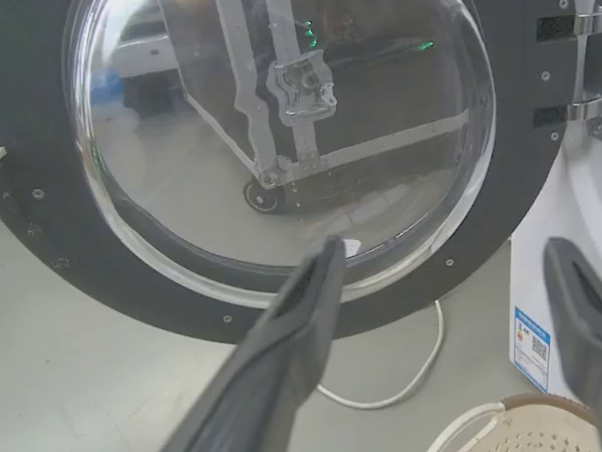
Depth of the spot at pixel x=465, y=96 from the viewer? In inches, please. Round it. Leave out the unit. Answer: 16
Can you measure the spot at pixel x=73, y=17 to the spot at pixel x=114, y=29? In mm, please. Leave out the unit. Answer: 26
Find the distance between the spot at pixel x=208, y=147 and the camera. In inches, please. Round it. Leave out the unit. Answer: 16
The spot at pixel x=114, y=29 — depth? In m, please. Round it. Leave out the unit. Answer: 0.37
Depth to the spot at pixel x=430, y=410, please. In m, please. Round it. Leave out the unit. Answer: 0.70
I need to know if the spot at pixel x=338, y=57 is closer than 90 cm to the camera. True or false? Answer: True.
